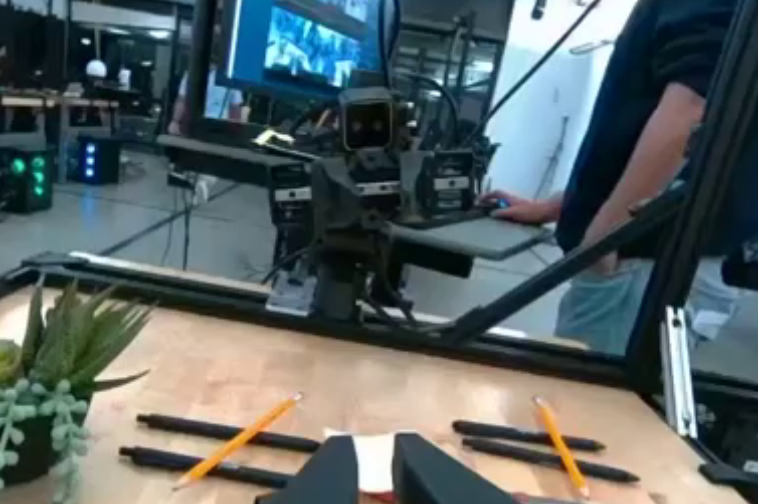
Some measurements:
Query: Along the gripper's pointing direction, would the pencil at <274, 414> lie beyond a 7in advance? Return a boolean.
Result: true
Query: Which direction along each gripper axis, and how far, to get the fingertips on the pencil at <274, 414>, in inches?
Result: 1.5in to the left; 7.0in down; 14.8in forward
